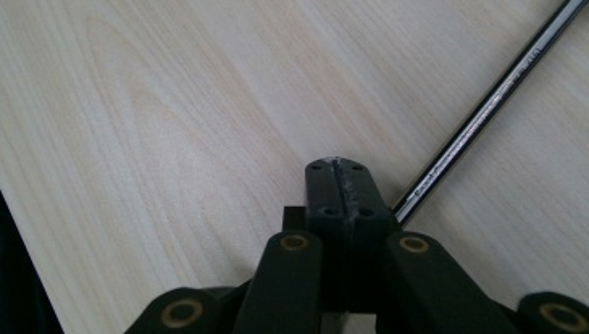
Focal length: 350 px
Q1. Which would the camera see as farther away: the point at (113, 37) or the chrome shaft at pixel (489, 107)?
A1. point at (113, 37)

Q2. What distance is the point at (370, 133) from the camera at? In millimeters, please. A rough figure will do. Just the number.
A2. 116

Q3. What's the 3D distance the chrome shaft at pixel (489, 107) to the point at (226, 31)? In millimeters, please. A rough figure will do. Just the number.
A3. 95

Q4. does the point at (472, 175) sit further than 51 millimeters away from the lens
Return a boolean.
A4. True

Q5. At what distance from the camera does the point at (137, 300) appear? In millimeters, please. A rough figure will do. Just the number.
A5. 123

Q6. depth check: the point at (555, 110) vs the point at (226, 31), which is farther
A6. point at (226, 31)

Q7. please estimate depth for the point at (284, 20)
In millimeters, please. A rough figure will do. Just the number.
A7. 128

